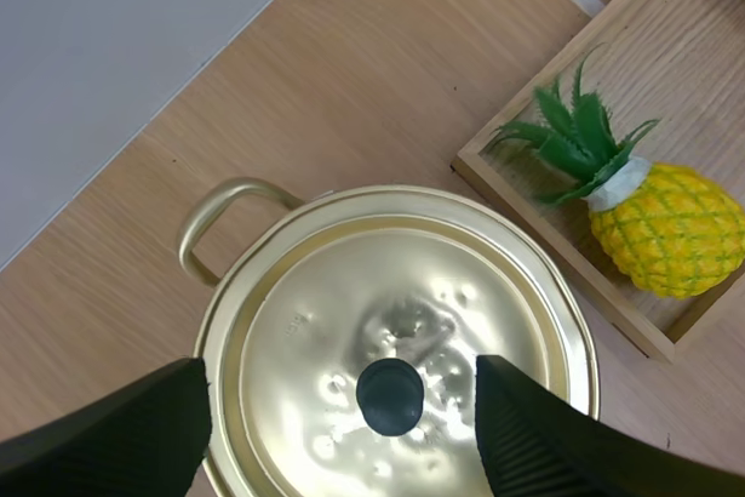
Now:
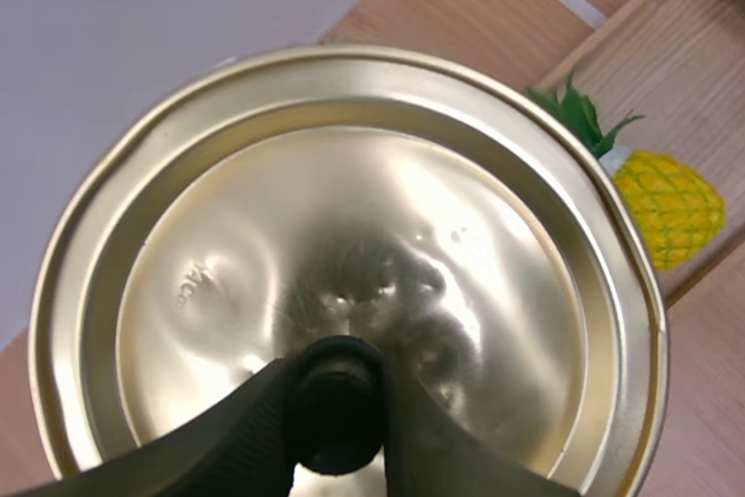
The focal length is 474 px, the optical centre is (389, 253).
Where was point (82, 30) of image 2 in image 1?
out of view
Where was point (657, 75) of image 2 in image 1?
[658, 70]
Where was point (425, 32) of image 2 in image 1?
[394, 10]
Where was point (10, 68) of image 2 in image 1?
out of view
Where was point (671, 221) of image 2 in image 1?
[701, 247]
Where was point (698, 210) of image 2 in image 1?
[730, 234]
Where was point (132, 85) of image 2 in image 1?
[12, 68]
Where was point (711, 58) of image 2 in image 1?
[714, 52]
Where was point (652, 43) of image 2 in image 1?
[652, 32]
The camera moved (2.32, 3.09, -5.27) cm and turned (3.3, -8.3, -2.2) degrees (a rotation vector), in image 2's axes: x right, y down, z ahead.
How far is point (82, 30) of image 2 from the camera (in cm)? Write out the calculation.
Match in image 1: out of view, so can't triangulate
Depth ≈ 37.8 cm
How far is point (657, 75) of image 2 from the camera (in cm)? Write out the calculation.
Match in image 1: (658, 70)
Lens distortion: small
Corrected for the turn = (658, 70) rotated by (-3.3, 8.3, 2.2) degrees = (758, 97)
Disparity in x = 758 − 657 = 101 px
Pixels from centre = 758 − 389 = 369 px
Depth = (focal length × move right − pixels from centre × move ahead) / disparity = (474 × 2.32 − 369 × (-5.27)) / 101 = (1099.68 − (-1944.63)) / 101 = 3044.31 / 101 = 30.1 cm
